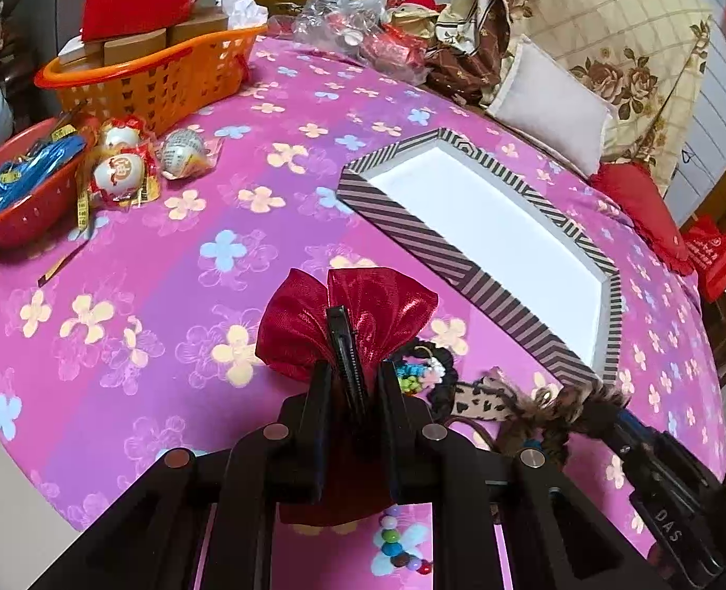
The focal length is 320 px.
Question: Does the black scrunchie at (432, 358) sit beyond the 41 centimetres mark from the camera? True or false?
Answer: False

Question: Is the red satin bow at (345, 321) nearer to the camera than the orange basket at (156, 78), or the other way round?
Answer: red satin bow

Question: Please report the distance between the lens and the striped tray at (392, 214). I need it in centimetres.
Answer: 27.4

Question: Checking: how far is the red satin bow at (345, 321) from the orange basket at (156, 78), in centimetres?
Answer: 33.9

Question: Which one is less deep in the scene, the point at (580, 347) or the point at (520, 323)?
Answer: point at (520, 323)

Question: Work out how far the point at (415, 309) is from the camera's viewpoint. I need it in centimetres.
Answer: 12.5

